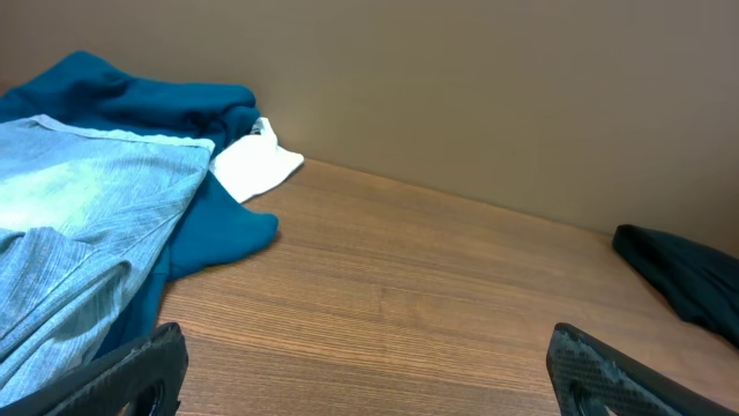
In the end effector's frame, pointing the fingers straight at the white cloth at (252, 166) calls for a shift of 157 millimetres left and 97 millimetres down.
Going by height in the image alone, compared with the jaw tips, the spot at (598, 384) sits lower.
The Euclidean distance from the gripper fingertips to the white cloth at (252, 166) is 440 millimetres.
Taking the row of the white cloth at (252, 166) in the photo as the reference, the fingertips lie below it.
